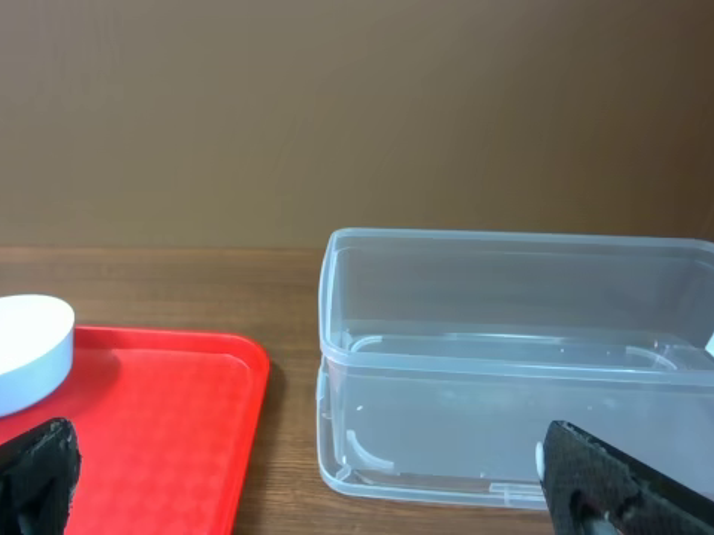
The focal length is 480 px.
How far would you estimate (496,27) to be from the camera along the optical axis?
20.31 inches

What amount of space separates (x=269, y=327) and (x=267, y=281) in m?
0.09

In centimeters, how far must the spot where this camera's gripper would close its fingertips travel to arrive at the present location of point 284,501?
22.5

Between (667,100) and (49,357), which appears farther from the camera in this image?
(667,100)

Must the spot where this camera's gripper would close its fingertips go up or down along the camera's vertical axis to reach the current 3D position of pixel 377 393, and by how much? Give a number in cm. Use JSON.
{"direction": "down", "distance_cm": 3.6}

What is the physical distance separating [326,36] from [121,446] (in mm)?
438

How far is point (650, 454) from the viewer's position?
311 mm

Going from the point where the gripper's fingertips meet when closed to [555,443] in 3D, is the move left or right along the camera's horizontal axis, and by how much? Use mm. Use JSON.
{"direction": "right", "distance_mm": 47}

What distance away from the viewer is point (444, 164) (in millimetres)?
585

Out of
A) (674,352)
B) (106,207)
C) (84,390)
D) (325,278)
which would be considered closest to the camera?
(325,278)

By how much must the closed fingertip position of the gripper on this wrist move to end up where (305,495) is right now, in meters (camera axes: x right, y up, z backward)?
(-0.022, -0.106, -0.200)

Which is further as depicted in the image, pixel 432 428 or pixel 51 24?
pixel 51 24

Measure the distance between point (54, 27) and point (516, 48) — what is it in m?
0.50

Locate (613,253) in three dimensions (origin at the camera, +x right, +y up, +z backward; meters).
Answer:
(0.212, 0.012, -0.423)

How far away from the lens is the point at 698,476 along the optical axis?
32.3 cm

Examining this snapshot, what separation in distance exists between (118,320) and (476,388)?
35.6 centimetres

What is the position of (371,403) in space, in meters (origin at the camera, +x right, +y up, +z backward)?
(0.008, -0.079, -0.284)

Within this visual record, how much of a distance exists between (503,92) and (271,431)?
435 millimetres

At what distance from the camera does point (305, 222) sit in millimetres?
610

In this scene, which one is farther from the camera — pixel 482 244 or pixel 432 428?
pixel 482 244

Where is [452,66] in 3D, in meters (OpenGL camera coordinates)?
(0.102, 0.218, -0.532)

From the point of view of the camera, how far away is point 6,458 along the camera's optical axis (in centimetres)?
6.9

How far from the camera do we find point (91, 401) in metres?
0.35

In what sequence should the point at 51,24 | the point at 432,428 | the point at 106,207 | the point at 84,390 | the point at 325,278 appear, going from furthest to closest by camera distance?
the point at 106,207, the point at 51,24, the point at 84,390, the point at 325,278, the point at 432,428

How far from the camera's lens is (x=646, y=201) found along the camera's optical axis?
0.62 m

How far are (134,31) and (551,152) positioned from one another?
19.18 inches

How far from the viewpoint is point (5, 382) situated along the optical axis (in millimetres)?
299
